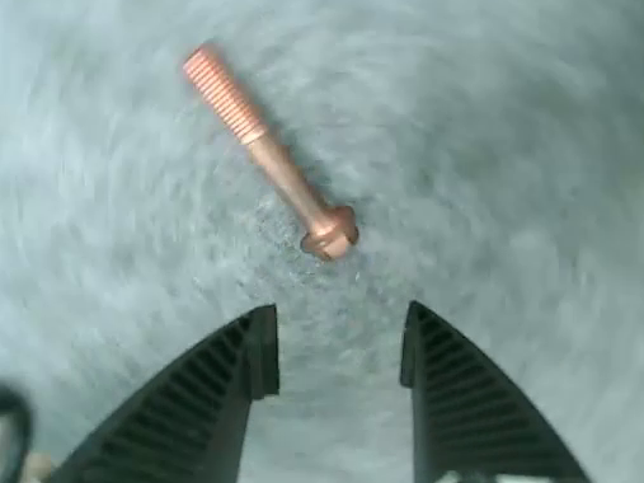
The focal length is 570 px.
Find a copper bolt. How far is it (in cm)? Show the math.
Location: (330, 238)
Opposite edges: (184, 63), (346, 251)
Size in the image = √((346 − 184)² + (251 − 63)²) = 248 px
True size ≈ 7.6 cm
Distance = focal length × true size ÷ size in the image = 570 × 7.6 ÷ 248 = 17.5 cm
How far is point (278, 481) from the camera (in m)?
0.248
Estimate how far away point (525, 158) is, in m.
0.181
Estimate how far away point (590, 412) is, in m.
0.231
